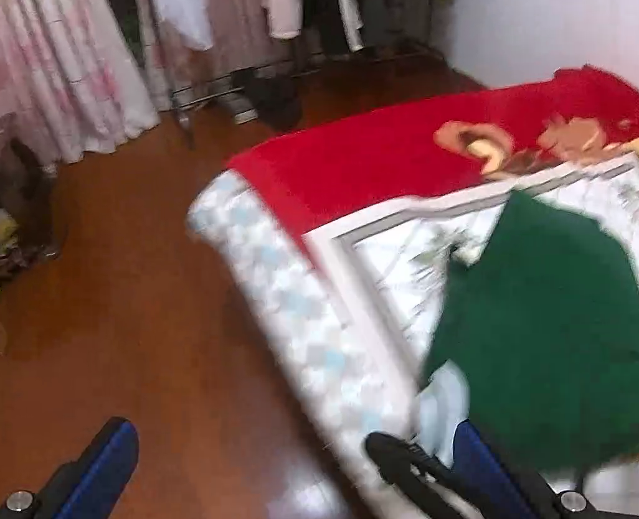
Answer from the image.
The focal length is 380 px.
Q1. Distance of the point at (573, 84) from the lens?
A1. It's about 85 centimetres away.

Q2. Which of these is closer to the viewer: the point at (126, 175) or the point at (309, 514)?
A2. The point at (309, 514).

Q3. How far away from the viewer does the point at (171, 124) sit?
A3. 153 centimetres.

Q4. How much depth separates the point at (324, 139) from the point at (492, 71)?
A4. Estimated 98 centimetres.

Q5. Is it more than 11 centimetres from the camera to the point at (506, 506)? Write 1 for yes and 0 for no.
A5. 0

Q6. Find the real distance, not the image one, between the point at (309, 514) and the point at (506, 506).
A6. About 73 centimetres.

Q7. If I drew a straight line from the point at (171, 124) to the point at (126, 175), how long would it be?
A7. It comes to 35 centimetres.

